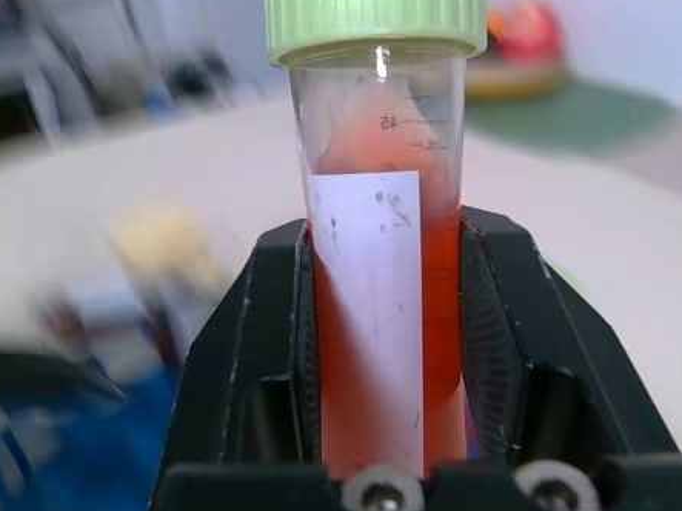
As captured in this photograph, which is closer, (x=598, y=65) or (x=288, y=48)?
(x=288, y=48)

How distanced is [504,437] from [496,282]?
18 mm

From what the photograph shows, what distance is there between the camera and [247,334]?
0.232 ft

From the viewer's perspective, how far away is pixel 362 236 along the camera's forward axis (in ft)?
0.28

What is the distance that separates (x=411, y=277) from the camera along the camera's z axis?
86 millimetres

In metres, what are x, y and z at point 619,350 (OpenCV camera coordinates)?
(0.031, 0.010, 0.068)

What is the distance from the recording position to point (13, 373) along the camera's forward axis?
0.22 metres

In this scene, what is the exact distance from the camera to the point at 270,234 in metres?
0.09

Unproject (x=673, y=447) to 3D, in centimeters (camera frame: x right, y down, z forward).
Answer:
(3.5, 2.0, 6.5)

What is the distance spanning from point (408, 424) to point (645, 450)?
1.43 inches

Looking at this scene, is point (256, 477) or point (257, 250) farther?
point (257, 250)

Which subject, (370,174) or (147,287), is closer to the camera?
(370,174)

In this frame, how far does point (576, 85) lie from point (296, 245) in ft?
2.21

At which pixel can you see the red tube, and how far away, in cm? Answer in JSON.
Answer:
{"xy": [377, 231], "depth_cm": 8.3}

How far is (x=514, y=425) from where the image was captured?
68mm

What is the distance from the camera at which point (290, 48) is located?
8.0 centimetres

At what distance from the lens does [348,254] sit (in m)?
0.09
